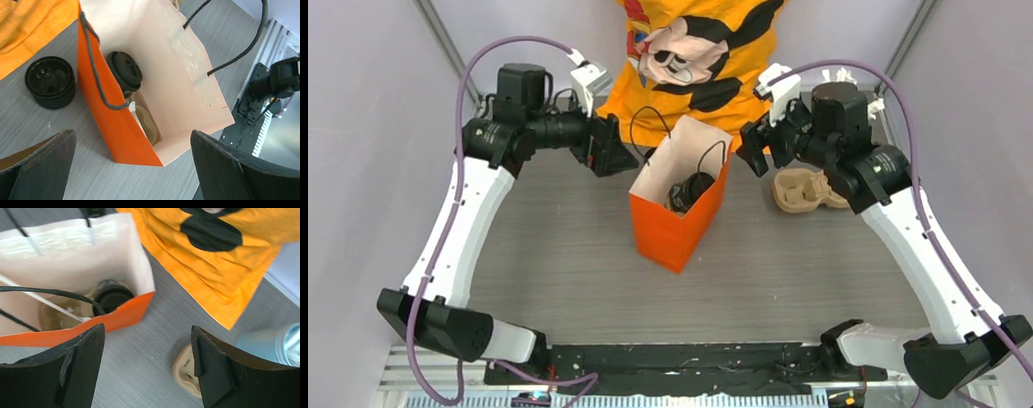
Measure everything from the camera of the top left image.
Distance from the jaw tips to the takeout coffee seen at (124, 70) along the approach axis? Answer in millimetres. approx. 206 mm
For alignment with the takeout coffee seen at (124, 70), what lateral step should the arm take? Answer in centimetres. left 1.8 cm
